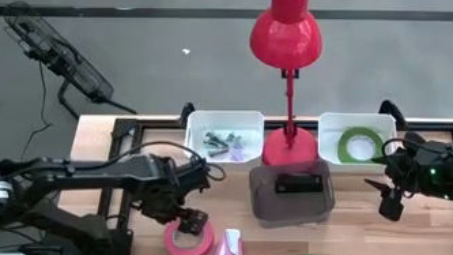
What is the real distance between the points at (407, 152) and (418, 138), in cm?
3.6
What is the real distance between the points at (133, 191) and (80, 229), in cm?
15.6
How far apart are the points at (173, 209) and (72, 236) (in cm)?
20.4
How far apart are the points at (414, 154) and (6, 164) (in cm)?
76.2
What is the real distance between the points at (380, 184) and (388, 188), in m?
0.023
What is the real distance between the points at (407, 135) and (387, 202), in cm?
15.1
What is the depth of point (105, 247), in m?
0.925
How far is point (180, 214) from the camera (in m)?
0.975
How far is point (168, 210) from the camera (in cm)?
92.4
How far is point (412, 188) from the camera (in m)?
0.888
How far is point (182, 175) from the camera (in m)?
0.876
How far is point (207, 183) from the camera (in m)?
0.909
